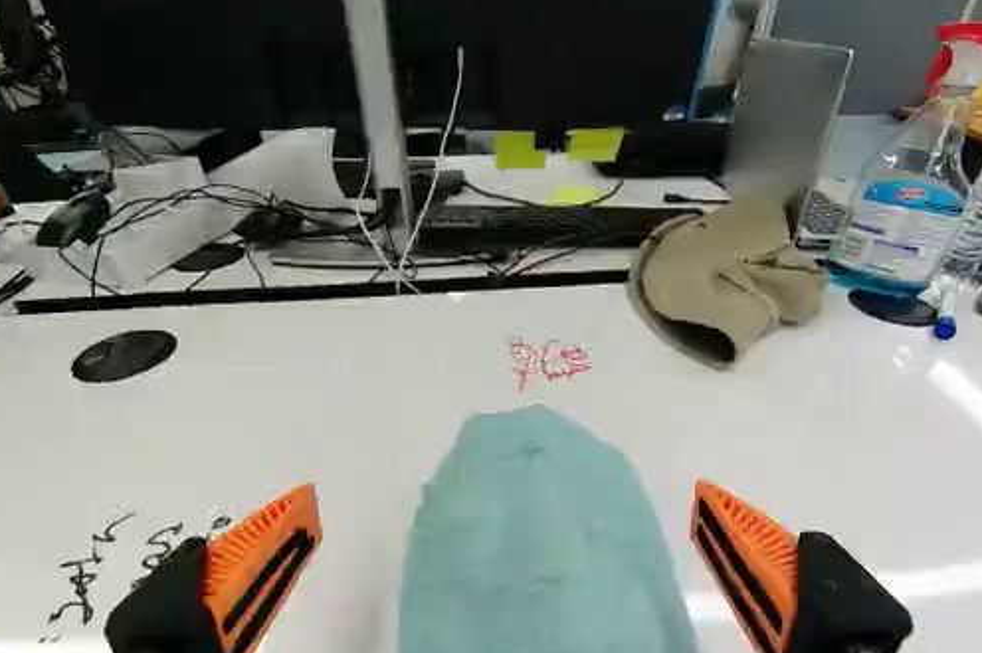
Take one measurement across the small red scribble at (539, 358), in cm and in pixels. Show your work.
Actual span ≈ 7.3 cm
Opposite edges: (514, 365), (583, 348)
Span in the image = √((583 − 514)² + (365 − 348)²) = 71 px
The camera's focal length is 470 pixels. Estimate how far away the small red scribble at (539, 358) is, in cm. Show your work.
Distance from the camera = focal length × actual span ÷ span in the image = 470 × 7.3 ÷ 71 = 48.3 cm
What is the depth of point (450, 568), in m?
0.23
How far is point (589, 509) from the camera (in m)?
0.25
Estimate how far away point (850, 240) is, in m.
0.55
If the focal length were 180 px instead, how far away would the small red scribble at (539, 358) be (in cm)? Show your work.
Distance from the camera = focal length × actual span ÷ span in the image = 180 × 7.3 ÷ 71 = 18.5 cm
